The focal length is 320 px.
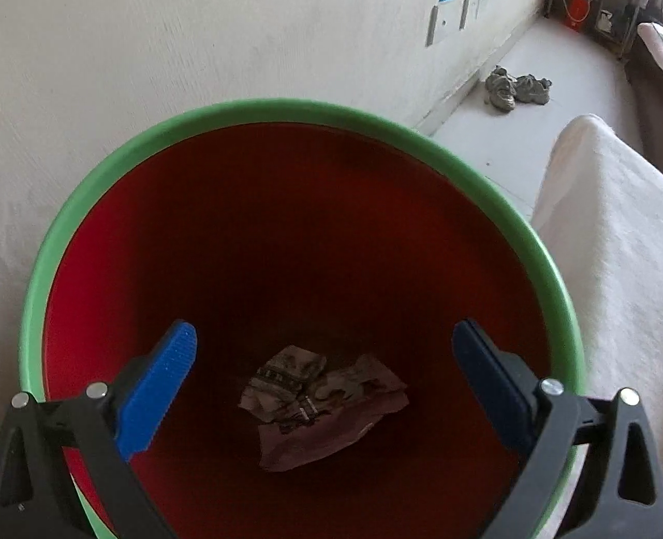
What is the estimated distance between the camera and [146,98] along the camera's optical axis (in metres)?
0.183

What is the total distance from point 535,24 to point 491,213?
6.749ft

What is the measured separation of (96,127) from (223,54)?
0.121m

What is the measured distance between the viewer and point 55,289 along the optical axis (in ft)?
0.314

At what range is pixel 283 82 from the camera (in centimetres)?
28.5

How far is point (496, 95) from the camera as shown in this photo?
2.600ft

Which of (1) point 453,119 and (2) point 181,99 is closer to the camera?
(2) point 181,99

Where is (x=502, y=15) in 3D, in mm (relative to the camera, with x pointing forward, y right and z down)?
(685, 586, -819)

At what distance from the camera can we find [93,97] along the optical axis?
0.482 ft

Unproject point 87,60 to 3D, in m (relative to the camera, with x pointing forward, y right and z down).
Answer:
(0.124, -0.159, -0.128)

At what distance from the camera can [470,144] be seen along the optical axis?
74.5 cm

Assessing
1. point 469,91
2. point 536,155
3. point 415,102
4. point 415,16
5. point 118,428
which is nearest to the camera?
point 118,428

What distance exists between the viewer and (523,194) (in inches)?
26.78

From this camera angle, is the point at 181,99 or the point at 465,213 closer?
the point at 465,213

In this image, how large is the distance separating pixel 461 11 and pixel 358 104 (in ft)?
1.280

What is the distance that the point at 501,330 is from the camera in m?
0.127

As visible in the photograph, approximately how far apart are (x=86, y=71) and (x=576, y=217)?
1.106ft

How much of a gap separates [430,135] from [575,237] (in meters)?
0.690

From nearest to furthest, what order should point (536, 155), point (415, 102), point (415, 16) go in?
point (415, 16)
point (415, 102)
point (536, 155)

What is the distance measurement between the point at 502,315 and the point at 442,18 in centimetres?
59.2

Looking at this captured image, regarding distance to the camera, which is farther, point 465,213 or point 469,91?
point 469,91

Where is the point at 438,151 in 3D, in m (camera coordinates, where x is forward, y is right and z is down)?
(0.126, 0.047, -0.050)

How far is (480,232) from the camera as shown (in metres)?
0.128
